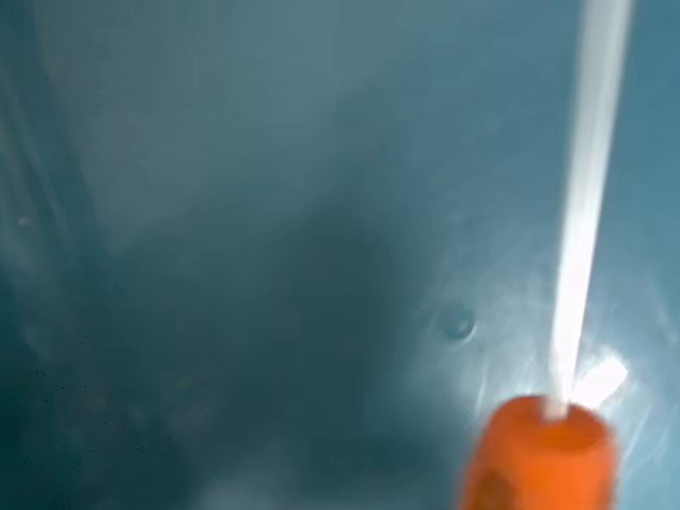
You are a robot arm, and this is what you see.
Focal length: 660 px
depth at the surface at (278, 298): 12 centimetres
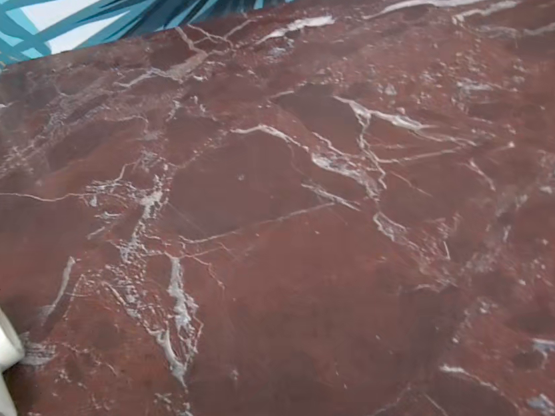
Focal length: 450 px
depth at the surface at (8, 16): 41 centimetres
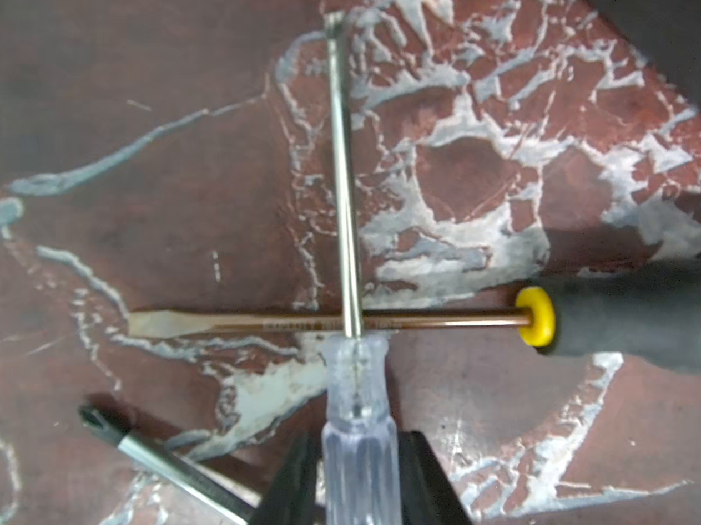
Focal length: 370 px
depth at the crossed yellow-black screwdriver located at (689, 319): 8 centimetres
